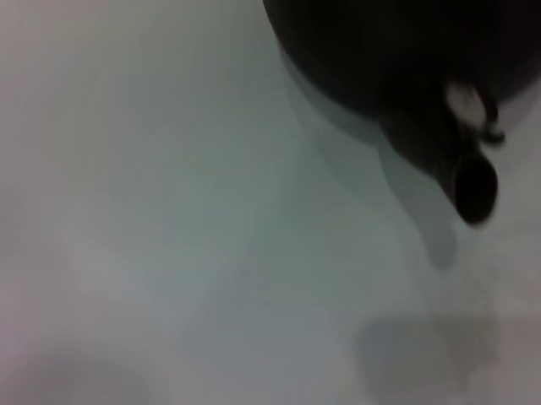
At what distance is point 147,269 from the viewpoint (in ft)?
0.671

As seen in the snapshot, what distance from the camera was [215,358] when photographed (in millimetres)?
201

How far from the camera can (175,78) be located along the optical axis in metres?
0.223

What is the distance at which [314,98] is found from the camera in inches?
9.06

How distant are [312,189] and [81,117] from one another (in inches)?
3.97

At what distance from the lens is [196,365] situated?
7.86 inches

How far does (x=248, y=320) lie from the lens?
206mm

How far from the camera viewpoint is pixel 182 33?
0.227m

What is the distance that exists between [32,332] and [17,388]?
2.0cm

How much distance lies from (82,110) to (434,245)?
6.30 inches

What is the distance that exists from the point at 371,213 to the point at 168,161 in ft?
0.295

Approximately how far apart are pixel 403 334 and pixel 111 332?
0.118 m

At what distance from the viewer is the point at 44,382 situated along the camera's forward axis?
191 millimetres

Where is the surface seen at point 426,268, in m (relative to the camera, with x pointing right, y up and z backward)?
(0.065, -0.028, -0.222)

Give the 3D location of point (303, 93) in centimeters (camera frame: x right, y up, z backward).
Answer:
(1.2, 5.0, -23.0)

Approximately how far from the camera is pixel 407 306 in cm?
21.7

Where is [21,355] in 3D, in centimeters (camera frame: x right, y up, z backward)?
(-9.4, -5.6, -19.1)

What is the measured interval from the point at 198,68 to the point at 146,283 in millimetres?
95
